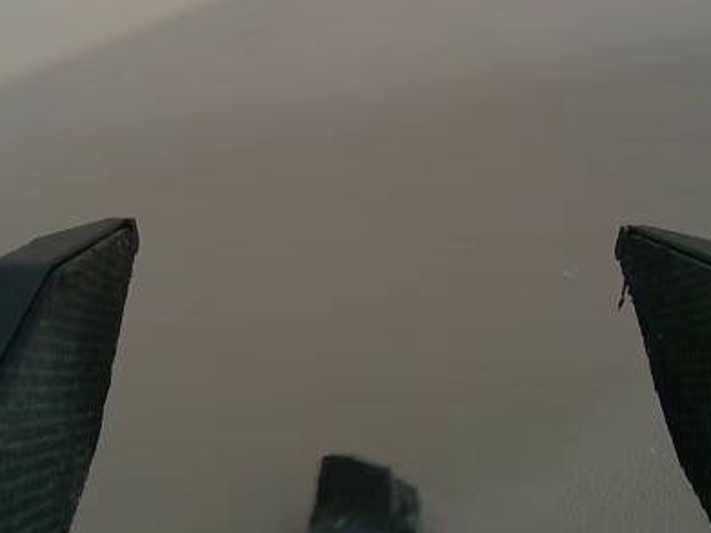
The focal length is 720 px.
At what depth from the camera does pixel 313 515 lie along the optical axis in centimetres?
12.5

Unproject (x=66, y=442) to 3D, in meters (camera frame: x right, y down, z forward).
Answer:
(-0.031, 0.019, 0.076)

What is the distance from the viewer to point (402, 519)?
0.127 m

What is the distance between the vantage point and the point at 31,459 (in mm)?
68

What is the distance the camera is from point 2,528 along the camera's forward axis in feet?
0.207

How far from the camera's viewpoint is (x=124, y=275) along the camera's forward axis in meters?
0.098

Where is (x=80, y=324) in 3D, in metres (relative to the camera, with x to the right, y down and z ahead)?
(-0.031, 0.007, 0.081)

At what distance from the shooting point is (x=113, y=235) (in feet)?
0.308

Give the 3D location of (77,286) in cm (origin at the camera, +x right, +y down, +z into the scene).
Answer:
(-3.1, 0.2, 7.9)

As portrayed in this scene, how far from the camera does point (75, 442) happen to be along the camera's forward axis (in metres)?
0.079

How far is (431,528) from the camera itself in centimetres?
13.2

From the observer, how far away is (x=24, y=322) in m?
0.067
